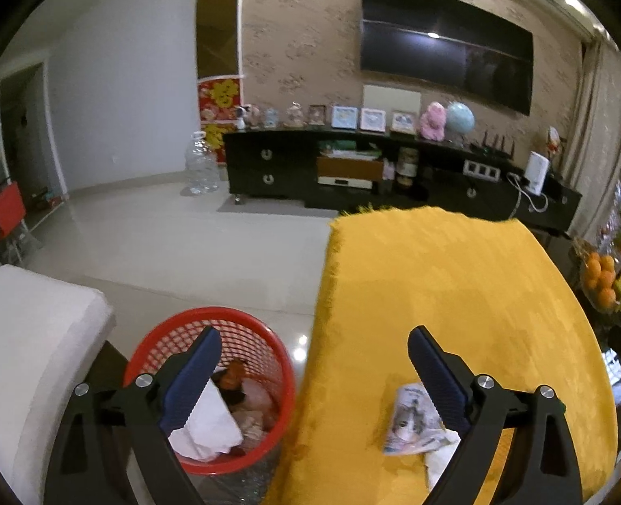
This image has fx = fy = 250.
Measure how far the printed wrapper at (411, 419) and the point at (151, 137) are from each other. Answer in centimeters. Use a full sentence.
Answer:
The distance of the printed wrapper at (411, 419) from the point at (151, 137) is about 228.9cm.
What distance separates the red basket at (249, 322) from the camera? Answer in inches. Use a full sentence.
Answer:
From the lens, the red basket at (249, 322) is about 11.1in away.
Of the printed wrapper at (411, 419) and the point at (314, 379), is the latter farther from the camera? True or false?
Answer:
true
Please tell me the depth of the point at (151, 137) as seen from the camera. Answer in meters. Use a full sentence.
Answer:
The camera sees the point at (151, 137) at a depth of 1.605m.
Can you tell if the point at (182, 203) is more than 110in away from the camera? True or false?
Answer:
false
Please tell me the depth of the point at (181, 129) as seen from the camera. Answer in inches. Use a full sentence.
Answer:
The estimated depth of the point at (181, 129) from the camera is 61.2in.
